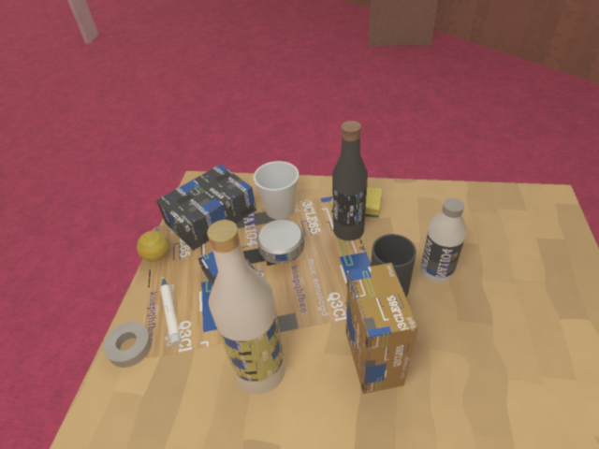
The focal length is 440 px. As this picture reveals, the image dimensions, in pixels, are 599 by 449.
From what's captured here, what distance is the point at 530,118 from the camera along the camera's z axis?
233.3 centimetres

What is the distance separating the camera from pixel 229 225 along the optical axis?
444 mm

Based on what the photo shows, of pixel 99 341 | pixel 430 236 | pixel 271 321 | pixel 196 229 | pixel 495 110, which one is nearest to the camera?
pixel 271 321

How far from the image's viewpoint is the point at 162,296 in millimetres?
744

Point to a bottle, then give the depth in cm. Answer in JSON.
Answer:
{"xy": [244, 314], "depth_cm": 49.2}

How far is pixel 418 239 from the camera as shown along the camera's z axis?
0.813m

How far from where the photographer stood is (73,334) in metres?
1.580

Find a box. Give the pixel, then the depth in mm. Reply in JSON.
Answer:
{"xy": [206, 204], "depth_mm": 821}

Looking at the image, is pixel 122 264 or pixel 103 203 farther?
pixel 103 203

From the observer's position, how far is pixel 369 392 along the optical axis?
0.618m

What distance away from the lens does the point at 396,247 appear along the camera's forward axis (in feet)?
2.334

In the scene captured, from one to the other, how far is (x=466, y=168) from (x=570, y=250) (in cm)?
137.8

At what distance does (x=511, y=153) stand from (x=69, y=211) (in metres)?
2.123

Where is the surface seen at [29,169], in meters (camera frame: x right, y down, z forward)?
(-1.414, -0.287, 2.299)

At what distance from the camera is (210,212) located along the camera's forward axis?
0.806m

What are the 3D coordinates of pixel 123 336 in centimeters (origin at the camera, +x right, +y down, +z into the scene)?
(-27.9, 17.7, 69.4)

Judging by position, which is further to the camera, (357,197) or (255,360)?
(357,197)

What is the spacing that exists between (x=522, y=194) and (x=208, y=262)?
63.0 cm

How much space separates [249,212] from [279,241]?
0.130 metres
